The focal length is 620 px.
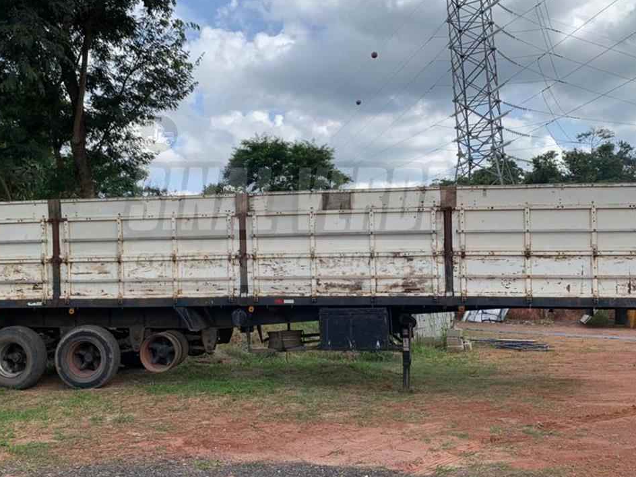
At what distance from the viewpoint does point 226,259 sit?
8588 mm

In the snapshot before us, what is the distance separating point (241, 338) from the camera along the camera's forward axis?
1325cm

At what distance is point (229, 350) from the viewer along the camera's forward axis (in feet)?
40.0

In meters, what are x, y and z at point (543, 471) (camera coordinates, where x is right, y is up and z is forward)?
(1.91, -1.98, 5.47)

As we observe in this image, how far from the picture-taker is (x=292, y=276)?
333 inches

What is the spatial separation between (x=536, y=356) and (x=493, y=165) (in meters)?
14.4

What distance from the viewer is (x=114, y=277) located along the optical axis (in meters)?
8.77

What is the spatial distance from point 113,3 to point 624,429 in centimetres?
1196

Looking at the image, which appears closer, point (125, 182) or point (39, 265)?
point (39, 265)

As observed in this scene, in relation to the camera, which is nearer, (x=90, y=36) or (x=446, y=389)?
(x=446, y=389)

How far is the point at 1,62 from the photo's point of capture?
1165 cm

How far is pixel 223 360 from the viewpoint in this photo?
11296 millimetres

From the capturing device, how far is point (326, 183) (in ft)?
88.1

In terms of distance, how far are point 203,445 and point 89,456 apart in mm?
1094

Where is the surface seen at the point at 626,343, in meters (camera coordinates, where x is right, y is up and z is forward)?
(7.80, -2.65, 16.35)

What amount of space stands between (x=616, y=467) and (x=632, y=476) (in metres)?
0.25

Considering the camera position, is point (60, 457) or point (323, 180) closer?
point (60, 457)

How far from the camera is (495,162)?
1035 inches

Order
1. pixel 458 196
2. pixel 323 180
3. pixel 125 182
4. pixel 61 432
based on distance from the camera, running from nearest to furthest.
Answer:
1. pixel 61 432
2. pixel 458 196
3. pixel 125 182
4. pixel 323 180

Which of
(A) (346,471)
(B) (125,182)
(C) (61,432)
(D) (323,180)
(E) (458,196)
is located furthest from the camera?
(D) (323,180)

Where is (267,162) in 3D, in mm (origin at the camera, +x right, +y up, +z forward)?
(-2550, 3787, 30995)

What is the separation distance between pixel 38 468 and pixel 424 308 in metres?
5.17

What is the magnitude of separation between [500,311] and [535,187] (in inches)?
632
